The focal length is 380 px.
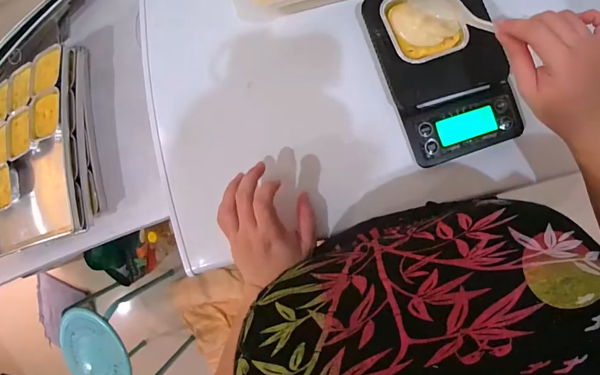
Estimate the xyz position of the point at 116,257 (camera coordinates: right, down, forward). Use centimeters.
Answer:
(-54.9, 18.5, 102.1)

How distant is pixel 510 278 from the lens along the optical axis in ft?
0.63

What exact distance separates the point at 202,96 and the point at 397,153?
0.23 meters

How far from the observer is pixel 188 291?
4.147 feet

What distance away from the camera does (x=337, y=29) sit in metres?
0.40

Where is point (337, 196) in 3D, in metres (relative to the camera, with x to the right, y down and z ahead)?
(0.040, 0.009, 0.410)

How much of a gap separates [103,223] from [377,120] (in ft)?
1.48

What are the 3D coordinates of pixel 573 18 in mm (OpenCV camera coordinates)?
(200, -139, 219)

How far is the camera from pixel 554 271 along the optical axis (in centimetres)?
18.4

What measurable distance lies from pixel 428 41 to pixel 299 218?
0.22m

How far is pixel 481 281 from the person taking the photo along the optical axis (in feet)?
0.66

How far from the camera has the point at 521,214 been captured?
0.757 ft

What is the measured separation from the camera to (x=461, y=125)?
1.218ft

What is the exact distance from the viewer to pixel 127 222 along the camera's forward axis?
1.849ft

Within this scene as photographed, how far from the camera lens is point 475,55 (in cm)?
36.9

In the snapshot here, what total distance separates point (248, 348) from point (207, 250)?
0.20 metres
